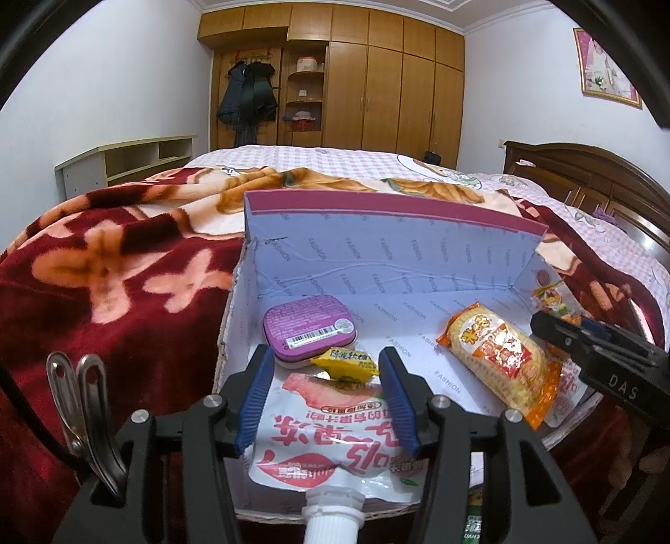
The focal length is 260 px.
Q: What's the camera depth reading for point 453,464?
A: From where the picture was taken, point 453,464 is about 1.9 in away.
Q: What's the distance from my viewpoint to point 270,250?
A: The camera's distance to point 270,250 comes out to 7.1 in.
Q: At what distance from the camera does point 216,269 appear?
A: By my estimate, point 216,269 is 8.8 in from the camera.
